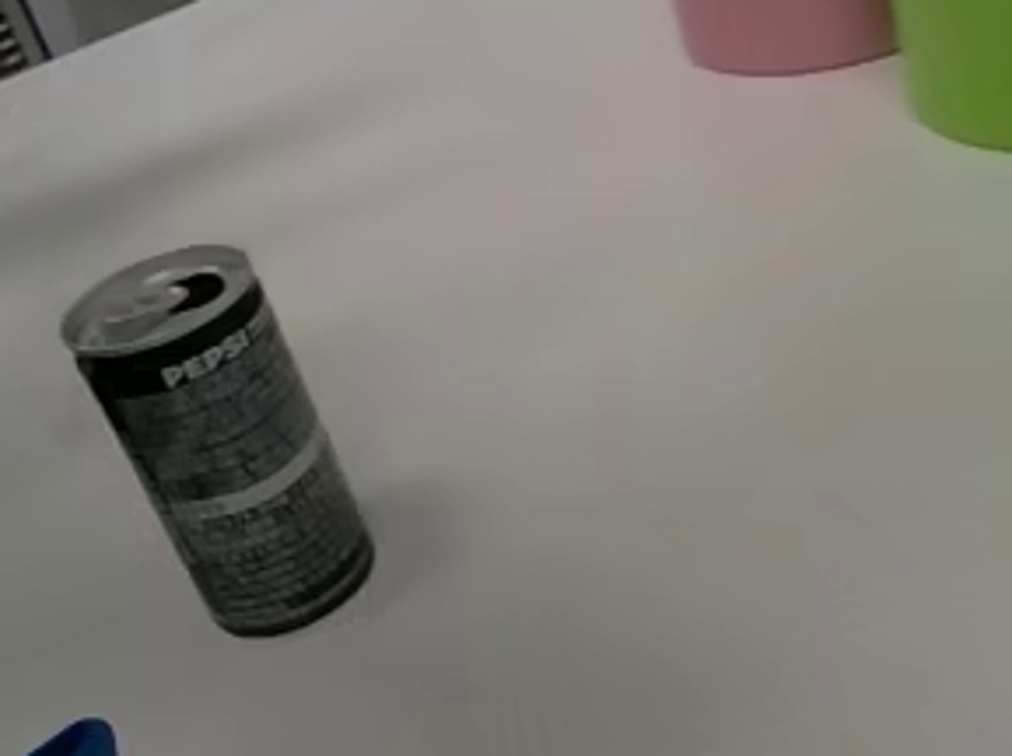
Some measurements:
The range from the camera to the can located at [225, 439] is 35.7 cm.
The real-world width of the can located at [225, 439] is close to 4.9 cm.
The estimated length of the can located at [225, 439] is 11.2 cm.
